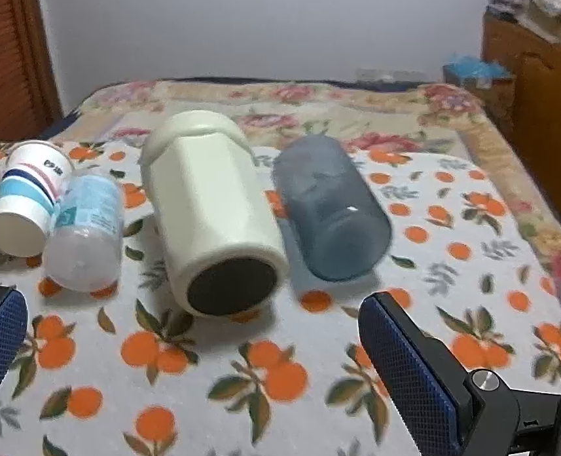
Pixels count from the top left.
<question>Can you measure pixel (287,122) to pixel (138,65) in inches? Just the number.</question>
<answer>54.4</answer>
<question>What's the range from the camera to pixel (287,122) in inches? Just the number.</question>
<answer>44.2</answer>
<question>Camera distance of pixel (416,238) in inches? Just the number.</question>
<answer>12.6</answer>
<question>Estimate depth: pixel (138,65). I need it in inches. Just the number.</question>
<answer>80.8</answer>
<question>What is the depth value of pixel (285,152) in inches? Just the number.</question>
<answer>12.1</answer>
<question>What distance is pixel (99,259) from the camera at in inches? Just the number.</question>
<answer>9.5</answer>
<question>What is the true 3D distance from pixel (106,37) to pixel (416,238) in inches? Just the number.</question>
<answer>87.6</answer>
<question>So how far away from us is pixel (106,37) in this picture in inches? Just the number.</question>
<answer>76.3</answer>
